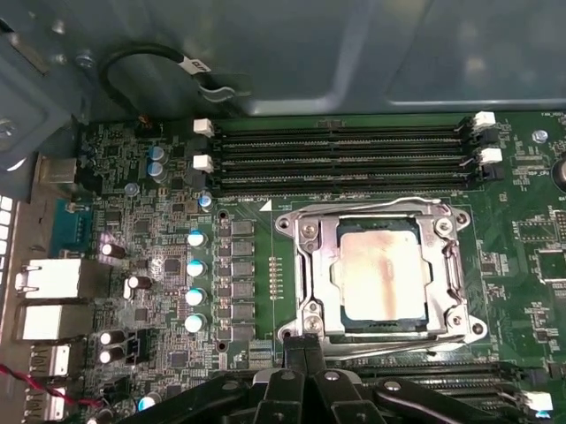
[INFO] measured distance pixel (312, 46) to the motherboard at (160, 248): 12.2 centimeters
[INFO] the motherboard at (160, 248) camera distance: 18.2 centimeters
[INFO] pixel (312, 46) depth: 15.2 centimeters
